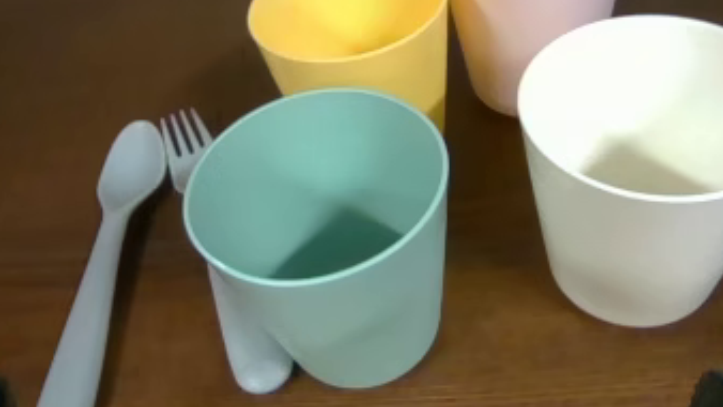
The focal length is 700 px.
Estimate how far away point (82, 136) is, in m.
0.37
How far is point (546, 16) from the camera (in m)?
0.27
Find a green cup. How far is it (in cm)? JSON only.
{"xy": [315, 193], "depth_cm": 25.1}
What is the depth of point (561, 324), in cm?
24.6
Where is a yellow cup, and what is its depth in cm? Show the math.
Pixel: (349, 9)
Endpoints: (253, 0), (445, 42)
Size in pixels = √((445 − 253)² + (42 − 0)²) = 197 px
True size ≈ 7.8 cm
Distance = focal length × true size / size in pixels = 700 × 7.8 / 197 = 27.7 cm
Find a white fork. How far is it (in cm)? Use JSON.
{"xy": [259, 358], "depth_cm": 25.2}
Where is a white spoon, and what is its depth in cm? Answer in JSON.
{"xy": [135, 163], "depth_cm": 33.2}
